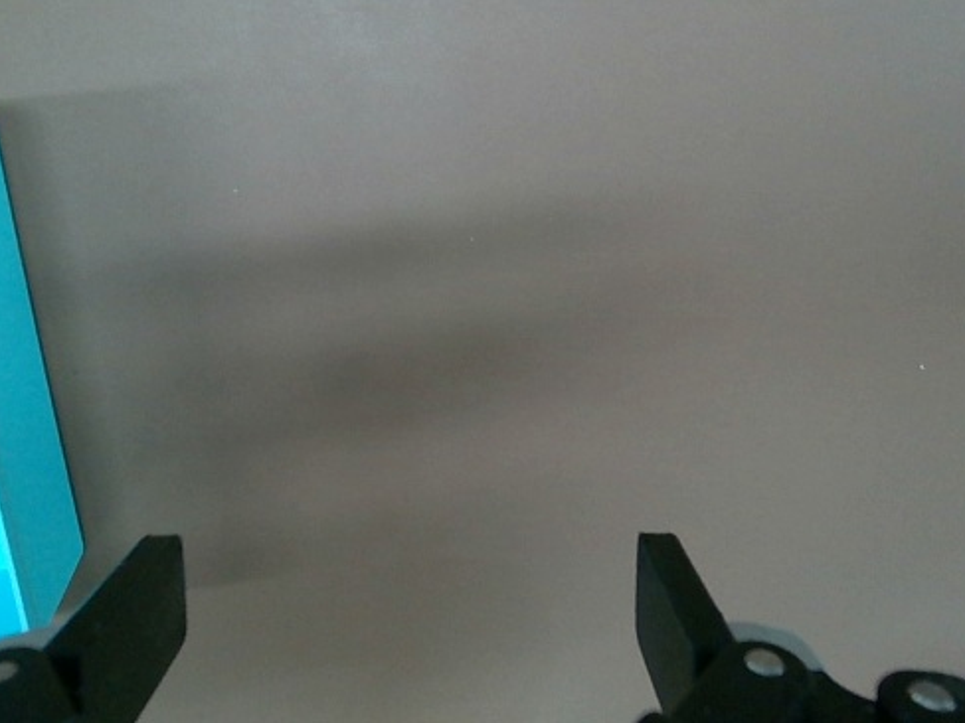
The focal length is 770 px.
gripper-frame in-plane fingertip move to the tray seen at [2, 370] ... left by 24.3 cm, then down by 2.2 cm
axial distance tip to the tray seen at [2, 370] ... 25.3 cm
